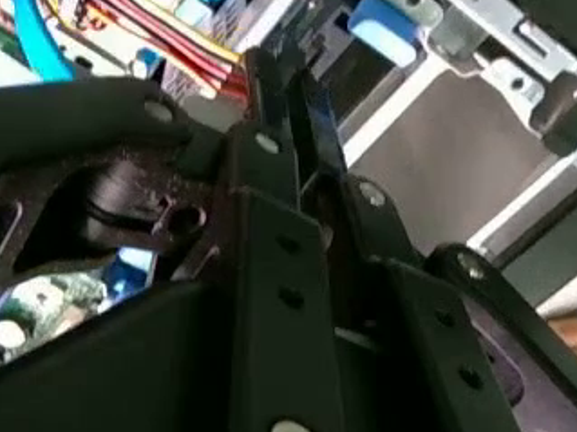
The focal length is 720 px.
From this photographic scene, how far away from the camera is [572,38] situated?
158mm

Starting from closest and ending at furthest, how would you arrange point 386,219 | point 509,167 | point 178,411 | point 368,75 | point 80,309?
1. point 178,411
2. point 386,219
3. point 368,75
4. point 509,167
5. point 80,309

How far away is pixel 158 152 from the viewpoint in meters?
0.107

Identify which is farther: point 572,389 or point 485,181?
point 485,181

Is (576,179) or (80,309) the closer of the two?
(576,179)

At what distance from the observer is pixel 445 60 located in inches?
6.97

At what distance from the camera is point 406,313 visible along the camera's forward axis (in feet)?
0.312

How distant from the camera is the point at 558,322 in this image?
460mm

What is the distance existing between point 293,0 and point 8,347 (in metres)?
0.319

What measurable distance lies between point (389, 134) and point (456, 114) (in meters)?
0.045

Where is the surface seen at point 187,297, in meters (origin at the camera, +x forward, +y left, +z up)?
(0.088, 0.012, -0.010)

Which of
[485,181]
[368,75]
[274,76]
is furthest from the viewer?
[485,181]

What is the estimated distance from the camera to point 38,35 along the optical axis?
14.1 centimetres

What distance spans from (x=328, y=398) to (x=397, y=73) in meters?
0.124

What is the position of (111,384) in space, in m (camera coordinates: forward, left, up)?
(0.072, 0.018, -0.017)

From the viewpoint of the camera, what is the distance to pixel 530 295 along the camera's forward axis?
202mm

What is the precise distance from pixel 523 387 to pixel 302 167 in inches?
2.05

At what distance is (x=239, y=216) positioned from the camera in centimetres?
9.5

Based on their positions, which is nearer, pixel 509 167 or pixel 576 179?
pixel 576 179

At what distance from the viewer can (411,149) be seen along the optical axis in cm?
29.0

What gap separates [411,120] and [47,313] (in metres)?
0.238

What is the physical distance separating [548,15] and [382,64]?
0.135ft

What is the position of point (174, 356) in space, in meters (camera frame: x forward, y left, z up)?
(0.079, 0.013, -0.015)
